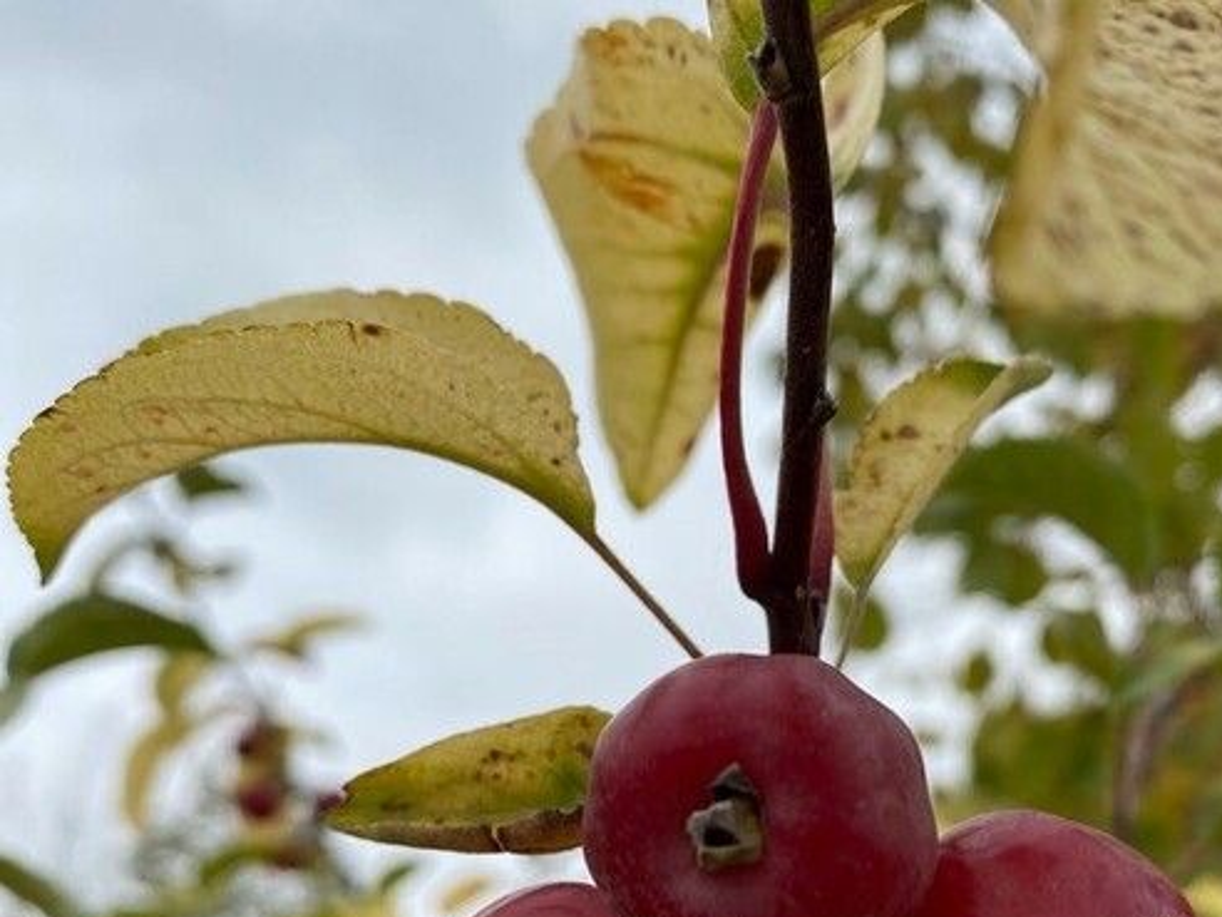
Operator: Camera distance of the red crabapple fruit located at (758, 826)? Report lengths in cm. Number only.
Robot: 21.7
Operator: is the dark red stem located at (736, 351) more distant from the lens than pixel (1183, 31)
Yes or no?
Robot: Yes.
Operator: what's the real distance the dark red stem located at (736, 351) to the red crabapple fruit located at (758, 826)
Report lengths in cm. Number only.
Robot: 5.5
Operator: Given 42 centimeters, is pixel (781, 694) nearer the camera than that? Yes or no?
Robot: Yes.
